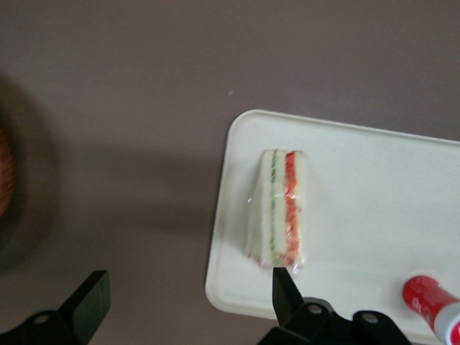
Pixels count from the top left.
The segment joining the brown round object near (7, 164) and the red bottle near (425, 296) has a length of 20.5in.
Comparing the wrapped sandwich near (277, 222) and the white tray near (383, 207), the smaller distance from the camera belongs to the wrapped sandwich.
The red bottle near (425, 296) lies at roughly 13.1in from the camera.
